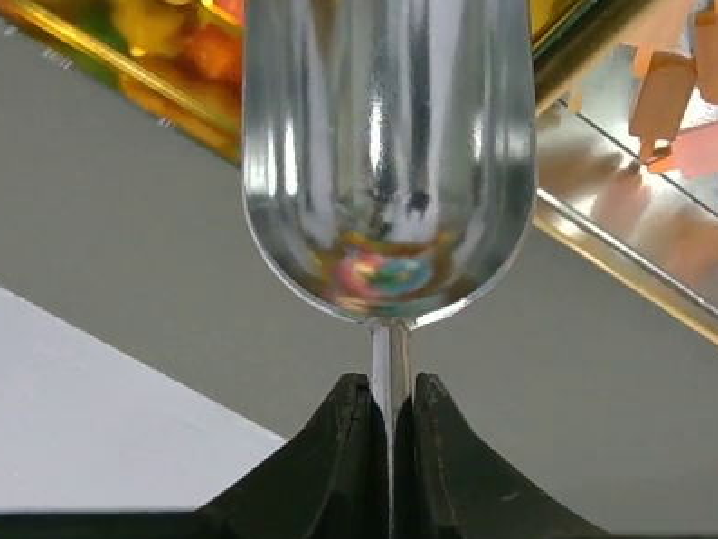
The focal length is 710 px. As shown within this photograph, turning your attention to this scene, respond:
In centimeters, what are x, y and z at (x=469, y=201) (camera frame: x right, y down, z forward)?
(2.1, -1.3, 13.5)

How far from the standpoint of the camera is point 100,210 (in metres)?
0.35

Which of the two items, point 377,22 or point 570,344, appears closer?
point 377,22

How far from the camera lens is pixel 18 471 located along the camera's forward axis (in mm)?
430

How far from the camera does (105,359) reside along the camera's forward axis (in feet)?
1.58

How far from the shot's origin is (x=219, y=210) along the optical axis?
319 millimetres

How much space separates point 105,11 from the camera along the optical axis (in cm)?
21.3

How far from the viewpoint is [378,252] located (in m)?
0.13

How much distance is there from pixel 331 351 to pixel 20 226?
17.9 cm

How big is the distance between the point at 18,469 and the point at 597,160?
1.256ft

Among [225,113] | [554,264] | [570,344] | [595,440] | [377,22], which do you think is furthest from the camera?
[595,440]

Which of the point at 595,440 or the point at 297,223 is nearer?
the point at 297,223

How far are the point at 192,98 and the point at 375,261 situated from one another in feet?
0.35

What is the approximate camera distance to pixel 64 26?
0.665 ft

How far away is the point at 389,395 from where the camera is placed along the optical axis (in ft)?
0.40

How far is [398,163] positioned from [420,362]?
9.96 inches

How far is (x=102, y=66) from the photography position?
203 mm

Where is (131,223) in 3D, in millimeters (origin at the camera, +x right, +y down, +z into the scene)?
(-110, -22, 349)

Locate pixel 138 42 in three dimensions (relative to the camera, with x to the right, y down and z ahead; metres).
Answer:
(-0.065, -0.067, 0.213)

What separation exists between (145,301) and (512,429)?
226mm

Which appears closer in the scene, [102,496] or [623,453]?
[623,453]

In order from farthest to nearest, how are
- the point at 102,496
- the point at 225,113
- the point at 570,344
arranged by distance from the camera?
the point at 102,496 > the point at 570,344 > the point at 225,113

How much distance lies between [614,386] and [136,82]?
25.6cm
